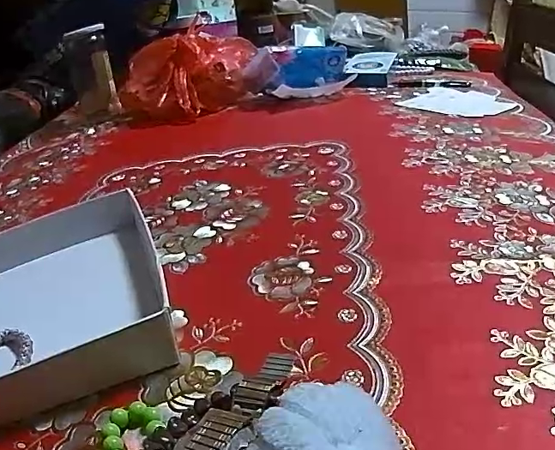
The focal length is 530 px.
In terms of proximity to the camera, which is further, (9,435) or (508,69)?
(508,69)

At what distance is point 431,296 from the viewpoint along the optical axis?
30.1 centimetres

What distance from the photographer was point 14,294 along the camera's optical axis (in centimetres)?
37.8

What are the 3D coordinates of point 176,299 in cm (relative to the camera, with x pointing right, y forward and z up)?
(-6.5, 33.3, -4.6)

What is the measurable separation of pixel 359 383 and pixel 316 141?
397mm

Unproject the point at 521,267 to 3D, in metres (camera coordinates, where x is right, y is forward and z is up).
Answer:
(0.159, 0.321, -0.021)

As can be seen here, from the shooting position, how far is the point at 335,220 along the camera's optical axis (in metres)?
0.405

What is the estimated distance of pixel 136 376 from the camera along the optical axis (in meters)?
0.265

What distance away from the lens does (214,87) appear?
2.612 ft

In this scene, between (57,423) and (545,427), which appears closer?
(545,427)

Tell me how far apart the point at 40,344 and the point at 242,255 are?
5.92 inches

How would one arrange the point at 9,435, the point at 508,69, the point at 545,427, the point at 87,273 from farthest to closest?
the point at 508,69
the point at 87,273
the point at 9,435
the point at 545,427

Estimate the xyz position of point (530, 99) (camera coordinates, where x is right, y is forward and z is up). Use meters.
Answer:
(0.437, 0.862, 0.253)

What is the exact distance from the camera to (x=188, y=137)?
0.690 m

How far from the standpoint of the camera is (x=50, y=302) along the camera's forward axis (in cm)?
35.6

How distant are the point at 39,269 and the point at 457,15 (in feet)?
9.226

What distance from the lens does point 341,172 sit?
19.71 inches

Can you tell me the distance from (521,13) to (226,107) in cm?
63.3

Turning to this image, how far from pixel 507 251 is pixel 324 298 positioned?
0.447ft

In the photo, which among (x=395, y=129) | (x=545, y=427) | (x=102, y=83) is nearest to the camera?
(x=545, y=427)

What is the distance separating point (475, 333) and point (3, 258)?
375 millimetres

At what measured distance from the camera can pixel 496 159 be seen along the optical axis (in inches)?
20.22

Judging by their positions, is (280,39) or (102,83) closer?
(102,83)
